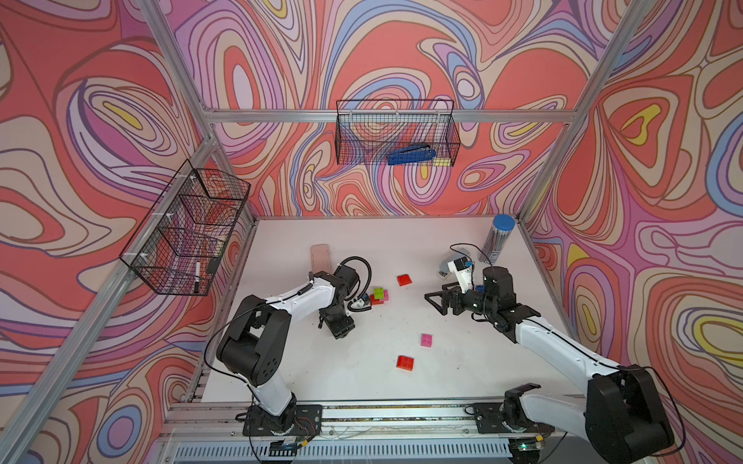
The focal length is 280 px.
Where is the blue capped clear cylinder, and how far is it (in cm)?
(504, 224), 92.9 cm
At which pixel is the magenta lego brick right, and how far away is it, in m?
(427, 340), 0.874 m
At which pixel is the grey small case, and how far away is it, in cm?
(441, 274), 102.9 cm
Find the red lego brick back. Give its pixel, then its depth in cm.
(403, 280), 100.4 cm
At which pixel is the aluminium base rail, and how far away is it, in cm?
(395, 431), 74.2 cm
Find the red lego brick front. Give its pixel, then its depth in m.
(406, 363), 0.831 m
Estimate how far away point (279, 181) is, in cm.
113.0
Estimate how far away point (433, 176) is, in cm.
112.3
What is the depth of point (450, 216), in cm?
126.4
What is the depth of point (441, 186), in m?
1.160
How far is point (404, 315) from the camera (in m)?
0.938
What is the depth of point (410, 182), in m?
1.143
